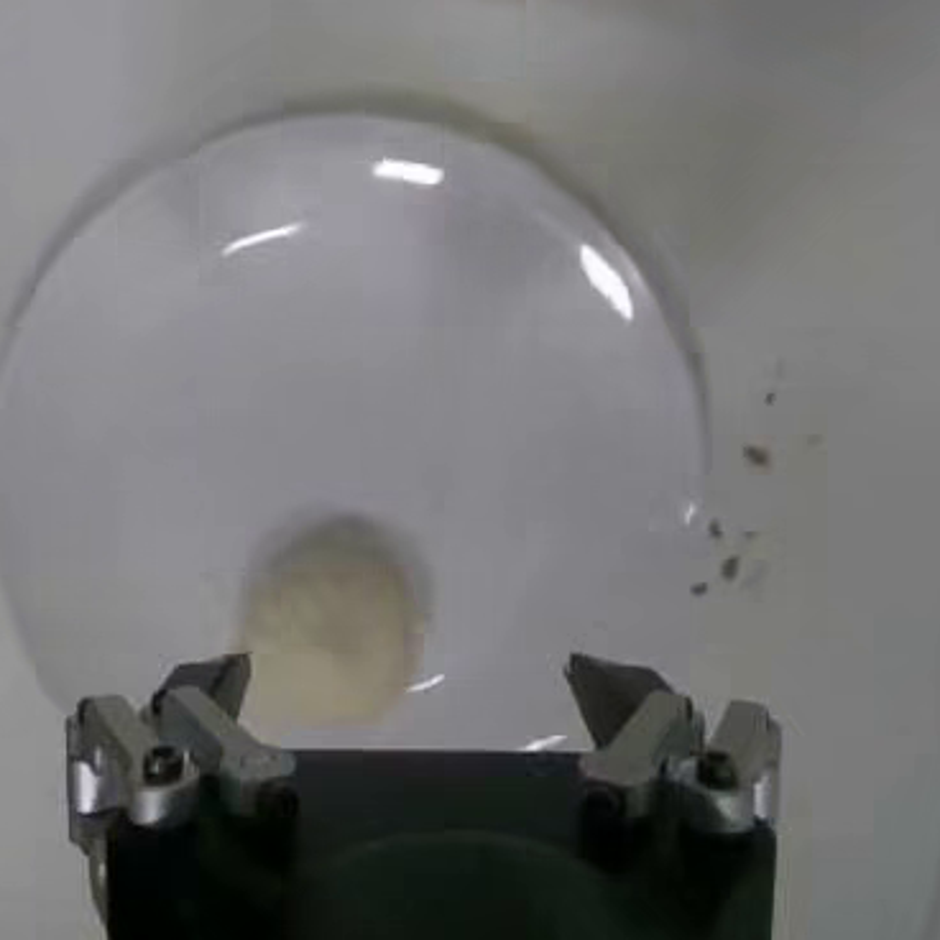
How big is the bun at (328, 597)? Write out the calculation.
True size ≈ 9.3 cm
Edges: (323, 525), (337, 724)
Size in the image = sqrt((337 - 323)^2 + (724 - 525)^2) = 199 px
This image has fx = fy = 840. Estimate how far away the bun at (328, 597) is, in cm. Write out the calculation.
Distance from the camera = focal length * true size / size in the image = 840 * 9.3 / 199 = 39.3 cm
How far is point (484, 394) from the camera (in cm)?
38.8
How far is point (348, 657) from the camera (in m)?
0.388
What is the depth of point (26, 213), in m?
0.363
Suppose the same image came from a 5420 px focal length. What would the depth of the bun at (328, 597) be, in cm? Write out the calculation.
Distance from the camera = focal length * true size / size in the image = 5420 * 9.3 / 199 = 253.3 cm
